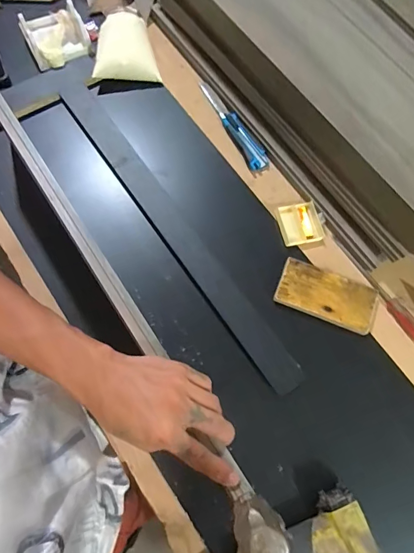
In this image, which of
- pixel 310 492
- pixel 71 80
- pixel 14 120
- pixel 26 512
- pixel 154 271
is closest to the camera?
pixel 26 512

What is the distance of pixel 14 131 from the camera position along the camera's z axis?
1.483ft

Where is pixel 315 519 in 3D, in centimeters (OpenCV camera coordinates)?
(14.1, 31.5, 49.2)

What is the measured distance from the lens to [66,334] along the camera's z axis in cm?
34.9

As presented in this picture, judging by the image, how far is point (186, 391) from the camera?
33.4 centimetres

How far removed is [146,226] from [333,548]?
1.757ft

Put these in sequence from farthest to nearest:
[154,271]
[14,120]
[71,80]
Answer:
1. [71,80]
2. [154,271]
3. [14,120]

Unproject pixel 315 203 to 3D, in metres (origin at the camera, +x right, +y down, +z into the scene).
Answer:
(0.186, -0.126, 0.652)

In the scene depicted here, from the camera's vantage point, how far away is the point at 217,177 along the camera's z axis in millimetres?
680

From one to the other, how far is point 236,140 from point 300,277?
0.951ft

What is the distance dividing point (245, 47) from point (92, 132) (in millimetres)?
289

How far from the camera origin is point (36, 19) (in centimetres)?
71.5

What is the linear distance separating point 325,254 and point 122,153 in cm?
38.7

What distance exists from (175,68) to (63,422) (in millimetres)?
655

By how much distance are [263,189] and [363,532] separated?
0.522 m

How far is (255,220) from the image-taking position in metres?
0.659

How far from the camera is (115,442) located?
532mm

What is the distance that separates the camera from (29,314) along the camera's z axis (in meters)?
0.352

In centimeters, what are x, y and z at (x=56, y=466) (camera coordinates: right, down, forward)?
(-14.8, 18.7, 37.3)

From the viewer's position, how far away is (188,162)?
2.239 ft

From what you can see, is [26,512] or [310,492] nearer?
[26,512]

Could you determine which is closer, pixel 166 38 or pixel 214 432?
pixel 214 432

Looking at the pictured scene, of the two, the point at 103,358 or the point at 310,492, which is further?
the point at 310,492
